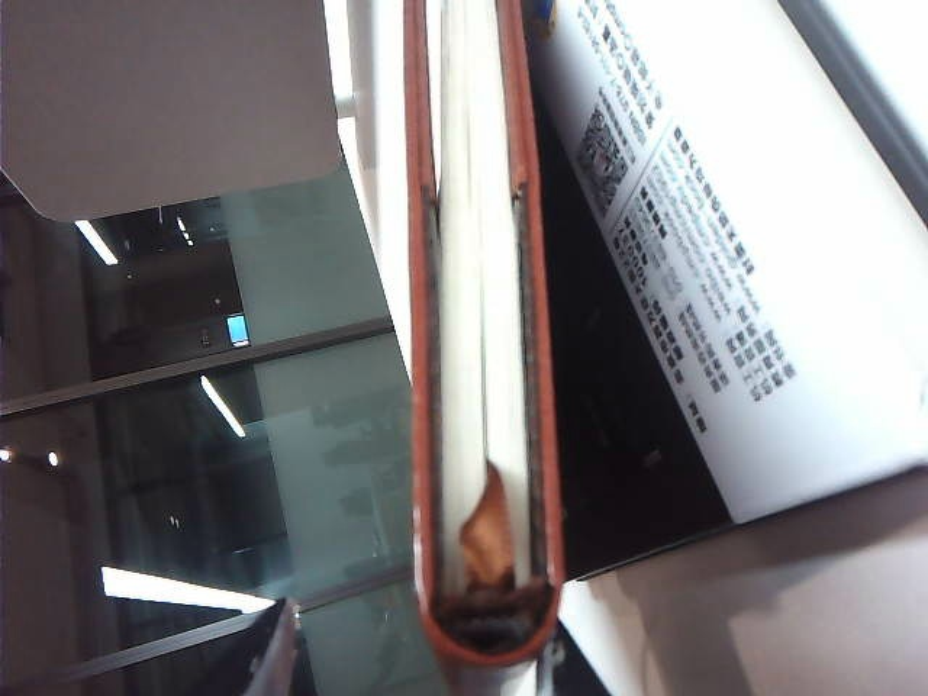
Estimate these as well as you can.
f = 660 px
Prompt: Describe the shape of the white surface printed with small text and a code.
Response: Flat and rectangular

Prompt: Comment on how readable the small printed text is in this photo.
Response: The small print is too blurry to read clearly.

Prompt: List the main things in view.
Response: Reddish-brown book, white box with printed text, glass panels, lights, grey panel

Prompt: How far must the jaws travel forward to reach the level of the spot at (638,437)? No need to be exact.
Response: ~58 mm

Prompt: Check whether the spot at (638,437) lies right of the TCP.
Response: yes

